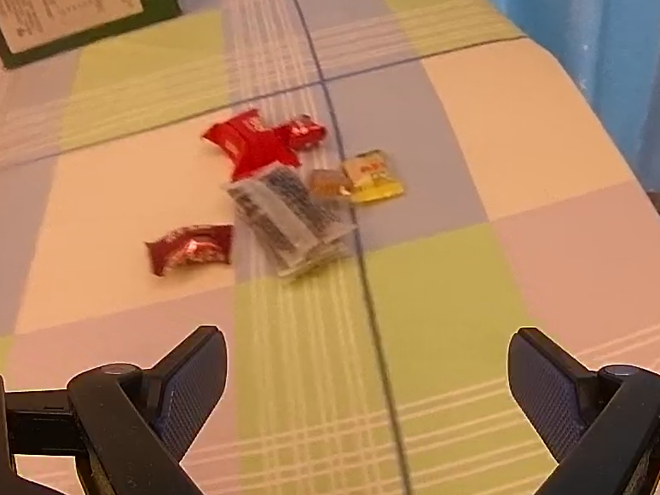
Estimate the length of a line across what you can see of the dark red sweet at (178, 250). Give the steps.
True size ≈ 5.1 cm
Edge pixels: (147, 256), (231, 241)
Size in pixels = √((231 - 147)² + (256 - 241)²) = 85 px
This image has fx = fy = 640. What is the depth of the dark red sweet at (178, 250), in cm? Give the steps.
Distance = focal length × true size / size in pixels = 640 × 5.1 / 85 = 38.4 cm
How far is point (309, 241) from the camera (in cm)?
34.4
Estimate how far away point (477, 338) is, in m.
0.306
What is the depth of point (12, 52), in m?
0.576
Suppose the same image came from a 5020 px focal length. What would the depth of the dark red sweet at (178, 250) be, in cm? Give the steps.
Distance = focal length × true size / size in pixels = 5020 × 5.1 / 85 = 301.2 cm
